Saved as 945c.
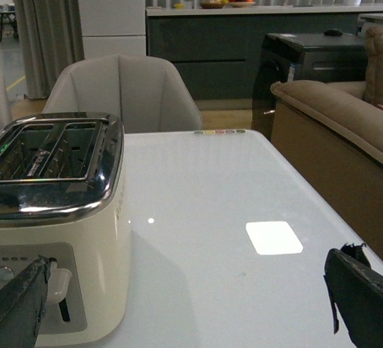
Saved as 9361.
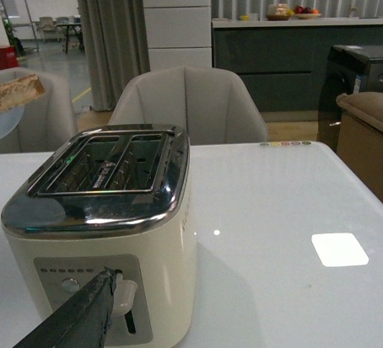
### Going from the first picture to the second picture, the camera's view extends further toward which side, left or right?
left

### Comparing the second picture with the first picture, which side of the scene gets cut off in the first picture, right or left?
left

